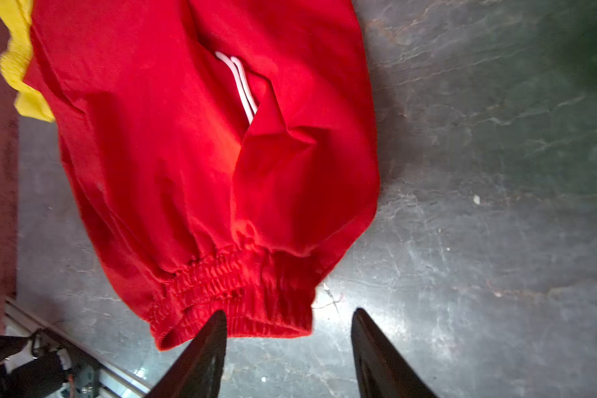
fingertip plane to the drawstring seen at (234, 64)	18.5cm
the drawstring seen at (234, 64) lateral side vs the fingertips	left
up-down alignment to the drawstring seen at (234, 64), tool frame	9.5cm up
